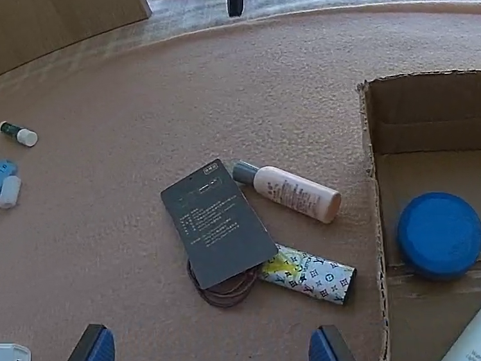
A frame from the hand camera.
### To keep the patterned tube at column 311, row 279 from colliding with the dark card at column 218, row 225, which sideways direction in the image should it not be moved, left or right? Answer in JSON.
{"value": "left"}

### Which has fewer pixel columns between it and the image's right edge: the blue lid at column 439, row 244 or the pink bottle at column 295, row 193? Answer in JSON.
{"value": "the blue lid"}

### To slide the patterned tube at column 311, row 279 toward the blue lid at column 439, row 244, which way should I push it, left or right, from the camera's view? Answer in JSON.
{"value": "right"}

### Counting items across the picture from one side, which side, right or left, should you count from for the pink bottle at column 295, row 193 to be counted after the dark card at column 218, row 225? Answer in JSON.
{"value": "left"}

